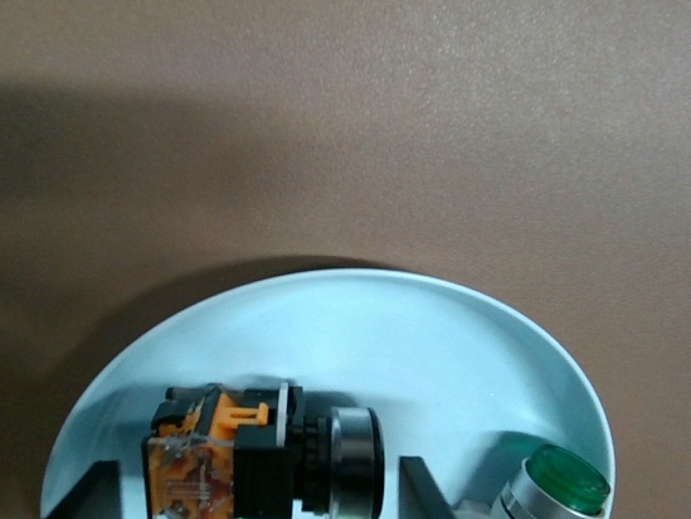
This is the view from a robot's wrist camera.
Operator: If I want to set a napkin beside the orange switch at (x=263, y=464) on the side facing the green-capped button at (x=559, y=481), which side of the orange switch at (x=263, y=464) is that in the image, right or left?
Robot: Right
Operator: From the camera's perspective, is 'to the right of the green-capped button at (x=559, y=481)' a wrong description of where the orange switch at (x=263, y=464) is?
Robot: Yes
